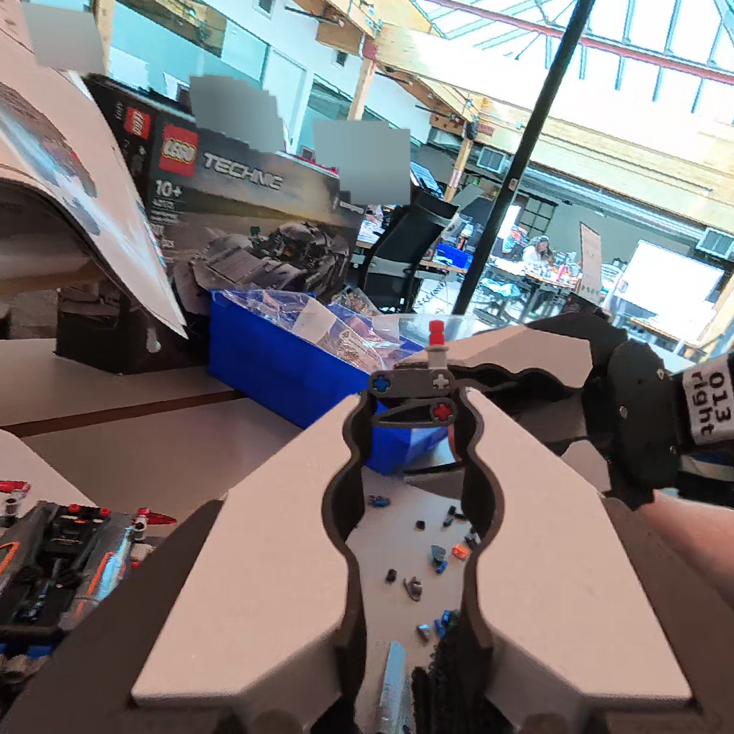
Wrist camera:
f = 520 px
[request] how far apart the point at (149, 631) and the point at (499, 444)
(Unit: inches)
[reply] 2.8in
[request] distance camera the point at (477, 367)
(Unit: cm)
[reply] 20.1cm
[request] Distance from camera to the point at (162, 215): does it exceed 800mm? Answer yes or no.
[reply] no
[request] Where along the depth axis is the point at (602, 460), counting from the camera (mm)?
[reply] 221mm
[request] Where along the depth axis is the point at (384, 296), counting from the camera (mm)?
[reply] 2884mm
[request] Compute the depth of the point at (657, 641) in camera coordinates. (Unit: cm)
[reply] 6.0cm
